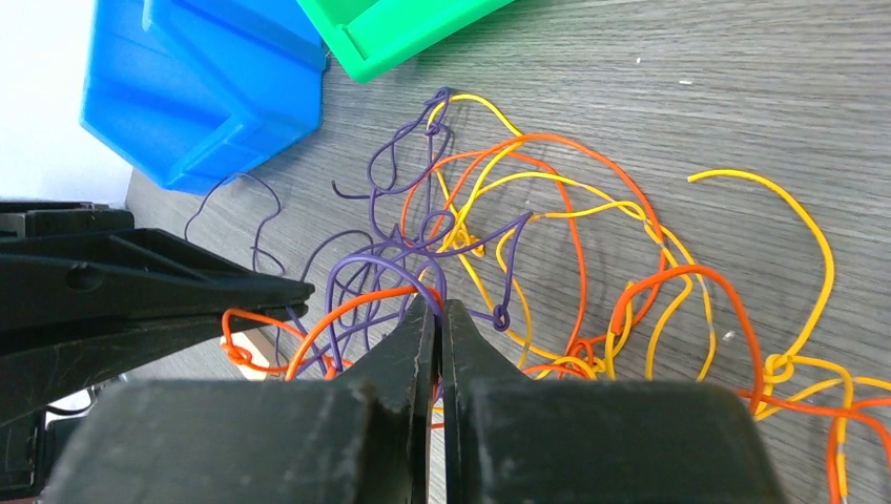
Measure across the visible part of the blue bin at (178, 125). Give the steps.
Actual span ≈ 17.4 cm
Opposite edges: (84, 97), (320, 97)
Span in the image = 320 − 84 = 236 px
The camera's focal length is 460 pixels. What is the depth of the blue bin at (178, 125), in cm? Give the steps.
Distance = focal length × actual span ÷ span in the image = 460 × 17.4 ÷ 236 = 33.9 cm
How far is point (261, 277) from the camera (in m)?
0.196
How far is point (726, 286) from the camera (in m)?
0.143
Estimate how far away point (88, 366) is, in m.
0.144
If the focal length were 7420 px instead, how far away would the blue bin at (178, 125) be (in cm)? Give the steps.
Distance = focal length × actual span ÷ span in the image = 7420 × 17.4 ÷ 236 = 547.1 cm
